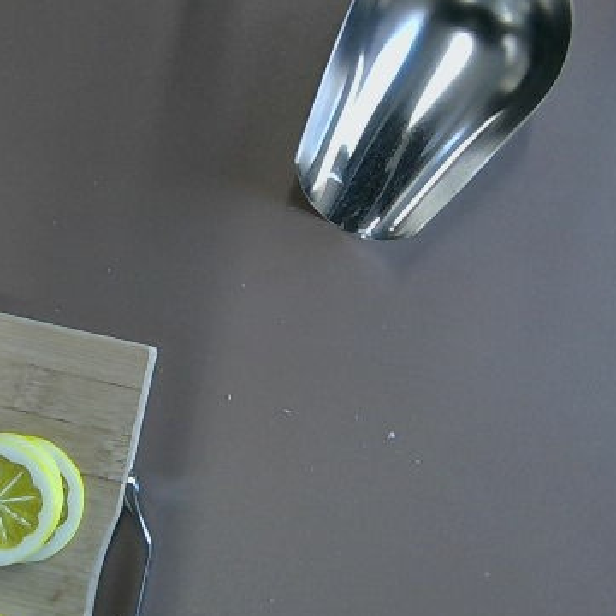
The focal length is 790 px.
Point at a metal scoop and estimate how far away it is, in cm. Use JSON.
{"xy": [435, 76], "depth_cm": 36.6}
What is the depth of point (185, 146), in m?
0.394
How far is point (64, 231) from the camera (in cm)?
39.4
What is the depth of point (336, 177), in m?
0.374
